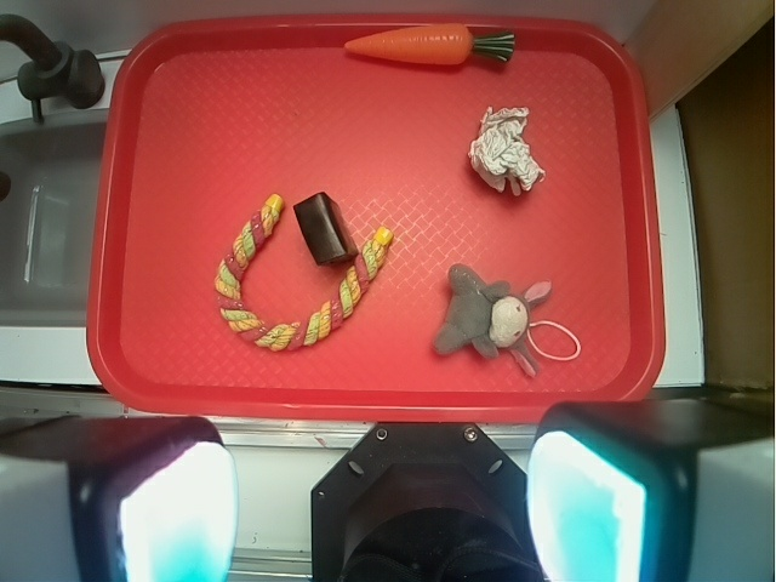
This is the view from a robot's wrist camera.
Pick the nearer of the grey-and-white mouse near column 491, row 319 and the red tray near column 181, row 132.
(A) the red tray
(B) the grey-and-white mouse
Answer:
(B) the grey-and-white mouse
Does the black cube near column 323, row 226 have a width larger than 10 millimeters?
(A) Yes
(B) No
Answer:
(A) Yes
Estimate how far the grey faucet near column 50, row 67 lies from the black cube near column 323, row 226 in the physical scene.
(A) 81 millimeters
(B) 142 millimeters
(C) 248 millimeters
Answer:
(C) 248 millimeters
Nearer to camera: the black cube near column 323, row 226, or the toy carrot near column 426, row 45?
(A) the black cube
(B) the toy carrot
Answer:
(A) the black cube
